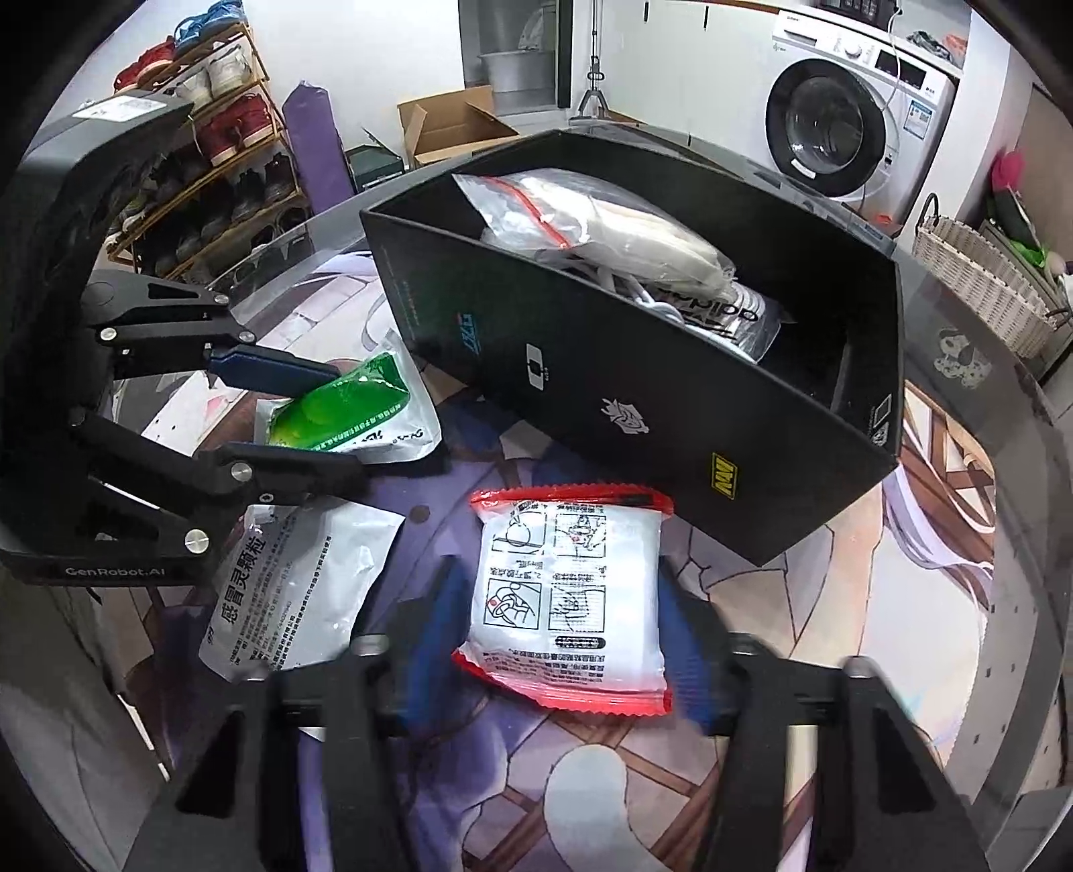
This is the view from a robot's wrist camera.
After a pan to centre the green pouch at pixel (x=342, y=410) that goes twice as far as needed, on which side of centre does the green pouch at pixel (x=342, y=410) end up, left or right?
right
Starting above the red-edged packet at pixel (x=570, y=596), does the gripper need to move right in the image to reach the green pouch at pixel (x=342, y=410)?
no
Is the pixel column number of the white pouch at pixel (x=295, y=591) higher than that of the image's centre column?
no
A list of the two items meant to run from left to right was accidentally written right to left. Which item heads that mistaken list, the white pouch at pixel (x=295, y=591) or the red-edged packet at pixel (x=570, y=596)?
the red-edged packet
